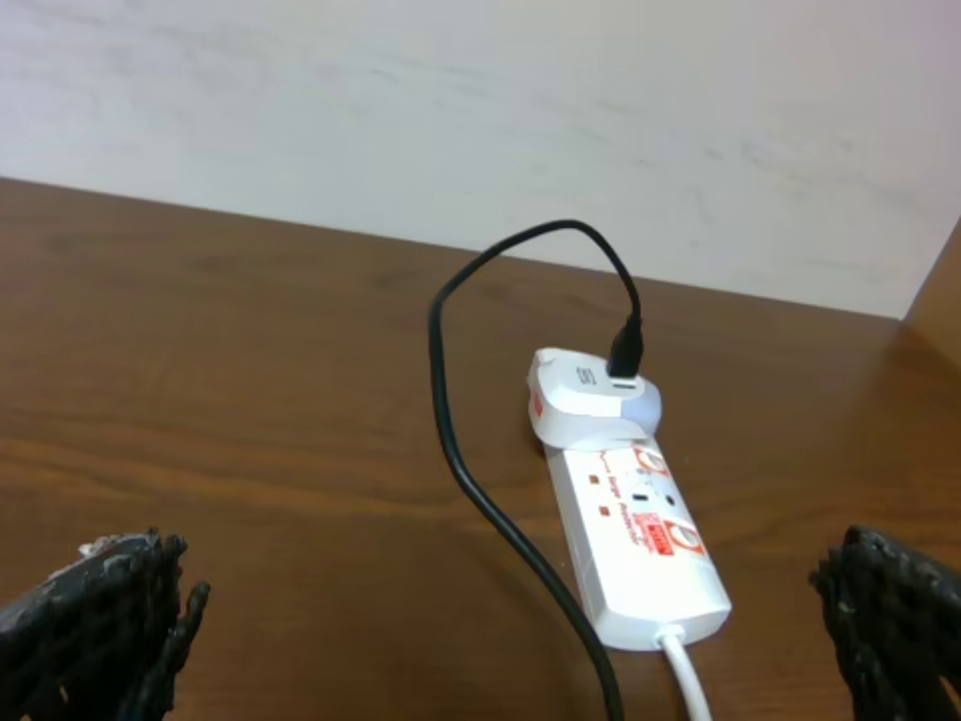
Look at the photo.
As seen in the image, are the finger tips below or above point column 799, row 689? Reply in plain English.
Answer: In the image, the finger tips are above point column 799, row 689.
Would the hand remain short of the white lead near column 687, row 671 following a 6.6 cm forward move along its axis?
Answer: Yes
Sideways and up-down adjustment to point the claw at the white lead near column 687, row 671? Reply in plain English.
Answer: 7.5 cm to the right and 14.1 cm down to line up with the white lead near column 687, row 671.
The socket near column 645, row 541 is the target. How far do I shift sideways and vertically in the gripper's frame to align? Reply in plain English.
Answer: The sideways and vertical offset from the gripper's axis to the socket near column 645, row 541 is 6.9 cm to the right and 12.6 cm down.
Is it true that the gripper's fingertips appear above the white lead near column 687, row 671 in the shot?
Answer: Yes.
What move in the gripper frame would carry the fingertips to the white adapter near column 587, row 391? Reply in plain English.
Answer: Using the gripper's own axes, the move from the fingertips to the white adapter near column 587, row 391 is 5.1 cm to the right, 9.2 cm down and 24.2 cm forward.
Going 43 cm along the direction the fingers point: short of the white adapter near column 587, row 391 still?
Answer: No
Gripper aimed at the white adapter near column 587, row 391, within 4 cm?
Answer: No
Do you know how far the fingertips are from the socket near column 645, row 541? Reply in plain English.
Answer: Around 21.5 cm to the socket near column 645, row 541.
